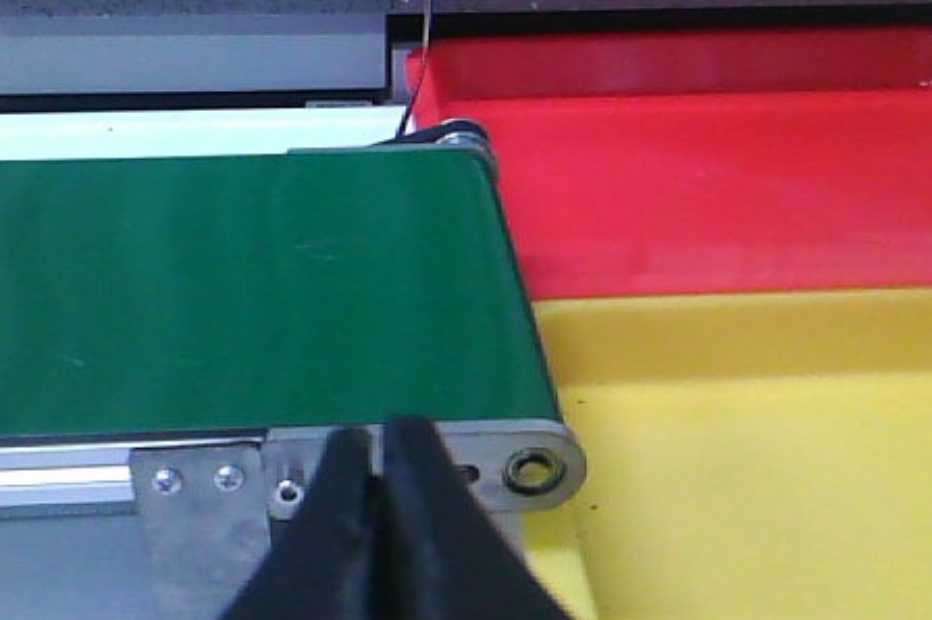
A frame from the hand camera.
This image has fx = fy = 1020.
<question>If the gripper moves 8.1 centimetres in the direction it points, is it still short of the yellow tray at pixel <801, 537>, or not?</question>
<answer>Yes.</answer>
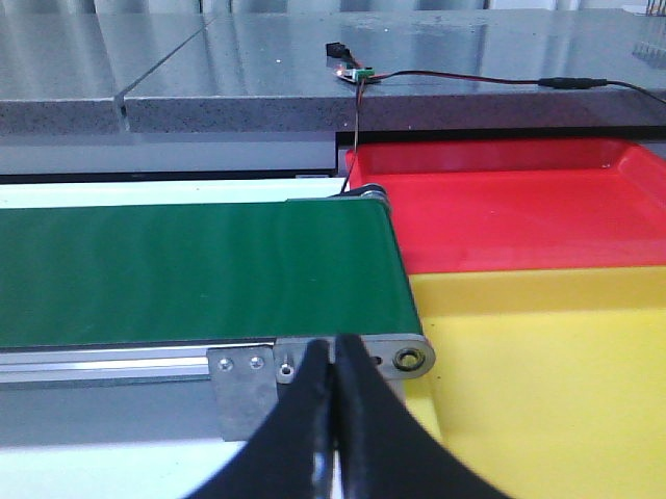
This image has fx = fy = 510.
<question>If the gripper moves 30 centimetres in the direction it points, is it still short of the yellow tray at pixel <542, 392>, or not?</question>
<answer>No.</answer>
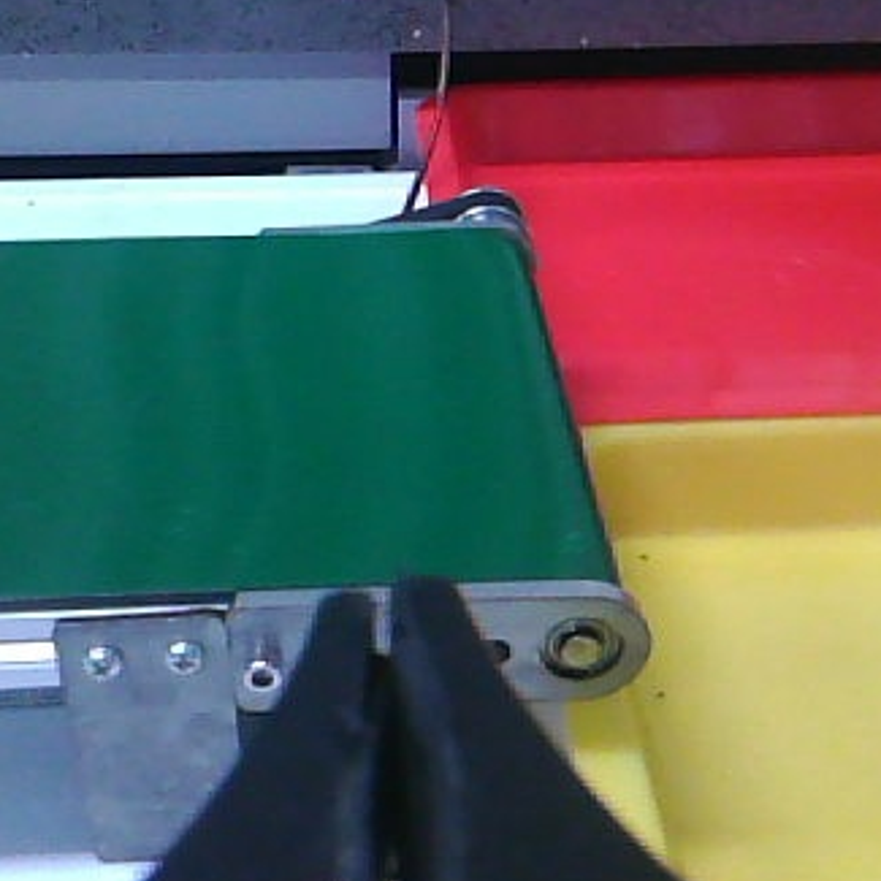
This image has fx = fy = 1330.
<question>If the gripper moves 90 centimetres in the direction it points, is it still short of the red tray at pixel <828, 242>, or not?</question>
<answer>No.</answer>
